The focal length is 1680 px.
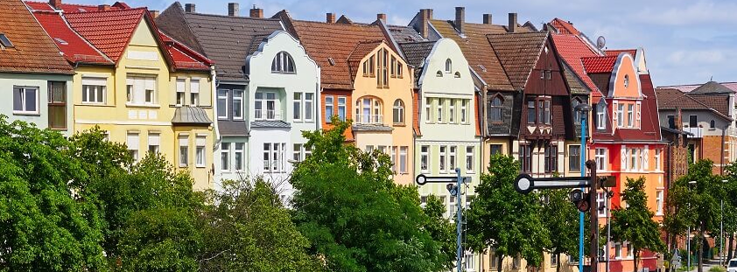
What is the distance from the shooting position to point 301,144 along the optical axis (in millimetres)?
79629

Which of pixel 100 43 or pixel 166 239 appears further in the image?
pixel 100 43

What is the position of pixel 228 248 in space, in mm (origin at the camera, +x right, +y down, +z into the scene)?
(-4268, 3429, 50895)

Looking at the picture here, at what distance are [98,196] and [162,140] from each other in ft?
40.7

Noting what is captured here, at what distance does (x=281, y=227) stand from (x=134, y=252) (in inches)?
176

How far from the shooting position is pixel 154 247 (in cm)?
4884

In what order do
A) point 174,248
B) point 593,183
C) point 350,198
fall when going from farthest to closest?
point 350,198
point 174,248
point 593,183

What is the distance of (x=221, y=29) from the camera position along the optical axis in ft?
259

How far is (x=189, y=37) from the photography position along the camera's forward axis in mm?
77112

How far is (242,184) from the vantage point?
62.1 metres

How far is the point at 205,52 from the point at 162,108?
4684 millimetres

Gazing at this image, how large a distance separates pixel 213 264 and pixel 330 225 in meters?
10.4

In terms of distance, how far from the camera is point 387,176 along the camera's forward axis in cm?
7099

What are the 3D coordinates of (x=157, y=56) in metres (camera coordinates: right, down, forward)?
(-9.17, -3.45, 72.58)

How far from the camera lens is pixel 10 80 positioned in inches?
2674

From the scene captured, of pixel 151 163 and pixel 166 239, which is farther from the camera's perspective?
pixel 151 163

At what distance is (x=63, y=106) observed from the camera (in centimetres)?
6935

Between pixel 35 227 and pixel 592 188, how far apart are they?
27756mm

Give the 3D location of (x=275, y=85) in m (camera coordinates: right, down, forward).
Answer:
(-4.36, -2.37, 78.41)

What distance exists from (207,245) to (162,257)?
3.03 metres

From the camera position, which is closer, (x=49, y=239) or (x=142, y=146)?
(x=49, y=239)

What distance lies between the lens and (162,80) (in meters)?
72.8

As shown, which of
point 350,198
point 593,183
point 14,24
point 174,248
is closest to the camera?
point 593,183
